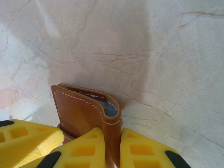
Looking through the camera, the card holder seen at (77, 108) is about 10 cm away.
Relative to the camera, the pale bluish credit card seen at (111, 109) sits at a depth of 8 cm.
The nearer to the camera, of the surface at (15, 115) and the surface at (26, 123), is the surface at (26, 123).
Judging by eye, the surface at (102, 68) is 9 cm from the camera.
Checking the surface at (58, 116) against the surface at (213, 145), the one with less depth is the surface at (213, 145).
The actual distance between the pale bluish credit card seen at (111, 109) and the surface at (102, 68) is close to 3 cm.
The range from the camera to the surface at (94, 62) is 9 cm.
